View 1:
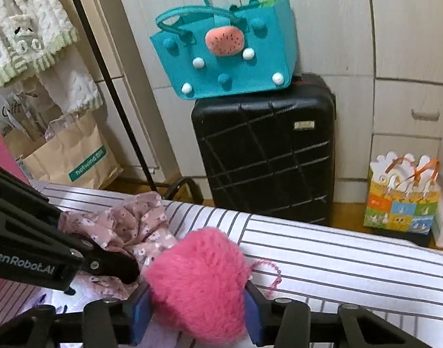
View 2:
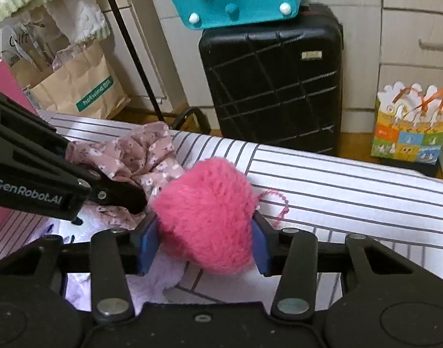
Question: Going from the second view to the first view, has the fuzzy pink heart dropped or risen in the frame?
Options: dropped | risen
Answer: dropped

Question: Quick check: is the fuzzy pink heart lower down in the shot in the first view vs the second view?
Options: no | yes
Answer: yes

